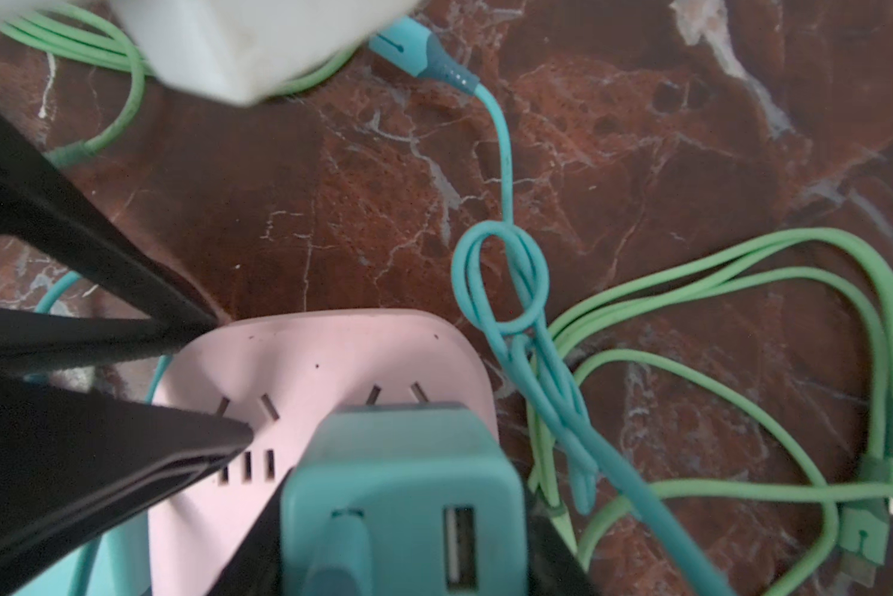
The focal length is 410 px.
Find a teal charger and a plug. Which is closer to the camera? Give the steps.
Teal charger: at (401, 502), depth ≈ 6.6 cm
Plug: at (406, 43), depth ≈ 13.1 cm
Compare the depths: 6.6 < 13.1
Closer to the camera: teal charger
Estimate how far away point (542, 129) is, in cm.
15.1
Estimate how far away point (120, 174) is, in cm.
14.6
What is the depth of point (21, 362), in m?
0.10
